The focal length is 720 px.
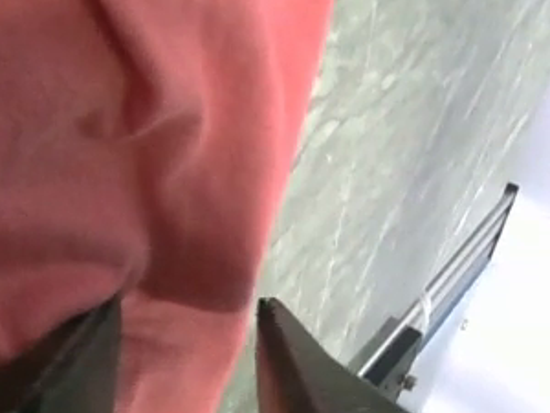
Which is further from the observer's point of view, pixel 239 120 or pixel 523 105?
pixel 523 105

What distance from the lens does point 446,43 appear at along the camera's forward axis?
273 millimetres

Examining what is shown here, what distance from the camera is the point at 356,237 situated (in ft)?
0.935

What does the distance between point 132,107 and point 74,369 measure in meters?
0.044

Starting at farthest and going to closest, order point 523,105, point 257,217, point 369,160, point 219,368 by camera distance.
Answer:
point 523,105
point 369,160
point 219,368
point 257,217

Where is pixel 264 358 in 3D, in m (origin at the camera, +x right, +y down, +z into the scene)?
(-0.002, 0.025, 0.118)

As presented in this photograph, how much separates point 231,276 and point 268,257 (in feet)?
0.196

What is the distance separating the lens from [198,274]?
0.498 feet

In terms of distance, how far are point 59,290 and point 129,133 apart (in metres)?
0.030

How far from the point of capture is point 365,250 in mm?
304

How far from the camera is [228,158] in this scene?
141 millimetres

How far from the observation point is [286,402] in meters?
0.091

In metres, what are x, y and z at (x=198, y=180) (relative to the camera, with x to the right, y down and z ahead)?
(-0.015, -0.005, 0.139)

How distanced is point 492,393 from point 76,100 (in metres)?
0.661

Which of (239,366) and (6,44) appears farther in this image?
(239,366)

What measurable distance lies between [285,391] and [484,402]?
662mm

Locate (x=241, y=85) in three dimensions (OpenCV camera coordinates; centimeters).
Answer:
(-0.7, -2.3, 13.5)

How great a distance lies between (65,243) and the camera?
0.393ft

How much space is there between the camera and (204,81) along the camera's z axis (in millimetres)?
129

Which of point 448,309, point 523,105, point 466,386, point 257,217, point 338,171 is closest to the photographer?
point 257,217

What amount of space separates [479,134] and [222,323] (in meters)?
0.267

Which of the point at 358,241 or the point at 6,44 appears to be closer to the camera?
the point at 6,44

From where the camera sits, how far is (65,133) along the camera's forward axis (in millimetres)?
111
